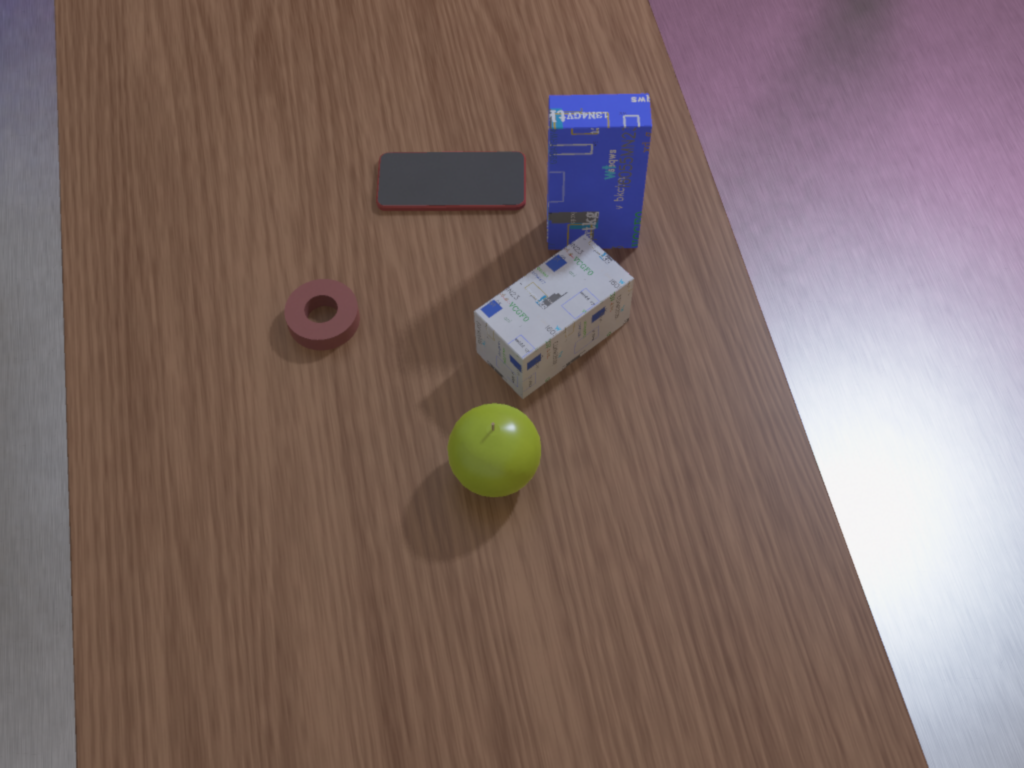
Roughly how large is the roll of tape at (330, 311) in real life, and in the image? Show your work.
Actual size ≈ 6.8 cm
Edge pixels: (286, 322), (357, 306)
Size in the image = √((357 - 286)² + (322 - 306)²) = 73 px
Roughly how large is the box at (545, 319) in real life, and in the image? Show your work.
Actual size ≈ 14.8 cm
Edge pixels: (488, 362), (618, 266)
Size in the image = √((618 - 488)² + (362 - 266)²) = 162 px
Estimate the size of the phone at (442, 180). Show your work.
Actual size ≈ 15.1 cm
Edge pixels: (377, 180), (525, 180)
Size in the image = 525 - 377 = 148 px
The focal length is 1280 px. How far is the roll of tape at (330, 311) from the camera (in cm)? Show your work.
Depth = focal length · actual size / size in the image = 1280 · 6.8 / 73 = 119.2 cm
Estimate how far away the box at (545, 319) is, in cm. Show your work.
Depth = focal length · actual size / size in the image = 1280 · 14.8 / 162 = 116.9 cm
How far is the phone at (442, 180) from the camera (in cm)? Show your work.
Depth = focal length · actual size / size in the image = 1280 · 15.1 / 148 = 130.6 cm
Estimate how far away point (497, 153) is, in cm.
132.0
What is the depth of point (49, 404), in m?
2.048
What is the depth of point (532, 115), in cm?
135.7
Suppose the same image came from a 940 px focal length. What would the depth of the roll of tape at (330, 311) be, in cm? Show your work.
Depth = focal length · actual size / size in the image = 940 · 6.8 / 73 = 87.6 cm
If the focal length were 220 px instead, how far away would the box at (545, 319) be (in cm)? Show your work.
Depth = focal length · actual size / size in the image = 220 · 14.8 / 162 = 20.1 cm
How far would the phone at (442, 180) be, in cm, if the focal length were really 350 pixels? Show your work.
Depth = focal length · actual size / size in the image = 350 · 15.1 / 148 = 35.7 cm
